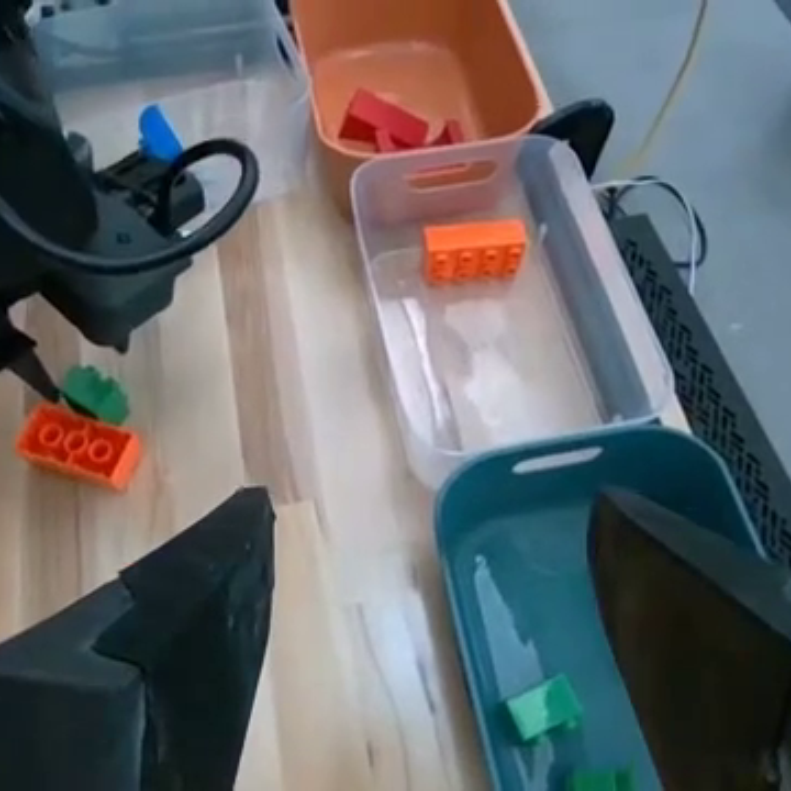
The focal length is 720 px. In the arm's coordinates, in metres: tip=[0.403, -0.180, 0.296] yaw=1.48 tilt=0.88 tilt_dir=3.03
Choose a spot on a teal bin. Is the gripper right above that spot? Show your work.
Teal bin: at (517, 497)
Spot straight below the gripper: (364, 724)
Error right in the picture: about 0.084 m
Error up in the picture: about 0.111 m
Picture right, in the arm's axes = (cos(yaw), sin(yaw)) = (cos(1.48), sin(1.48)) = (0.091, 0.996)
Picture up, in the arm's axes = (-sin(yaw), cos(yaw)) = (-0.996, 0.091)
Move = error right * picture right + error up * picture up = 0.084 * (0.091, 0.996) + 0.111 * (-0.996, 0.091) = (-0.103, 0.094) m
Target = tip + move = (0.403, -0.180) + (-0.103, 0.094) = (0.300, -0.086) m
Length of the move = sqrt((-0.103)^2 + 0.094^2) = 0.139 m
Lined up (within 0.02 m)? 0.139 >= 0.02, so no
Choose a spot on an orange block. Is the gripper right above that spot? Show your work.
Orange block: at (78, 447)
Spot straight below the gripper: (364, 724)
Error right in the picture: about -0.169 m
Error up in the picture: about 0.147 m
Picture right, in the arm's axes = (cos(yaw), sin(yaw)) = (cos(1.48), sin(1.48)) = (0.091, 0.996)
Picture up, in the arm's axes = (-sin(yaw), cos(yaw)) = (-0.996, 0.091)
Move = error right * picture right + error up * picture up = -0.169 * (0.091, 0.996) + 0.147 * (-0.996, 0.091) = (-0.162, -0.155) m
Target = tip + move = (0.403, -0.180) + (-0.162, -0.155) = (0.241, -0.335) m
Length of the move = sqrt((-0.162)^2 + (-0.155)^2) = 0.224 m
Lined up (within 0.02 m)? 0.224 >= 0.02, so no
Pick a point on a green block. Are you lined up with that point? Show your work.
Green block: at (93, 392)
Spot straight below the gripper: (364, 724)
Error right in the picture: about -0.161 m
Error up in the picture: about 0.176 m
Picture right, in the arm's axes = (cos(yaw), sin(yaw)) = (cos(1.48), sin(1.48)) = (0.091, 0.996)
Picture up, in the arm's axes = (-sin(yaw), cos(yaw)) = (-0.996, 0.091)
Move = error right * picture right + error up * picture up = -0.161 * (0.091, 0.996) + 0.176 * (-0.996, 0.091) = (-0.190, -0.144) m
Target = tip + move = (0.403, -0.180) + (-0.190, -0.144) = (0.213, -0.324) m
Length of the move = sqrt((-0.190)^2 + (-0.144)^2) = 0.238 m
Lined up (within 0.02 m)? 0.238 >= 0.02, so no
